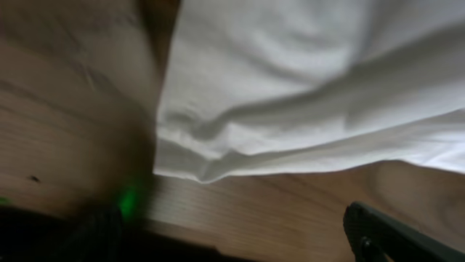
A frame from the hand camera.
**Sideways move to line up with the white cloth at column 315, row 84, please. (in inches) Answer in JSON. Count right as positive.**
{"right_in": 1.7}

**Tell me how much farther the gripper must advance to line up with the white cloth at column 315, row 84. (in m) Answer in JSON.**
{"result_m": 0.049}

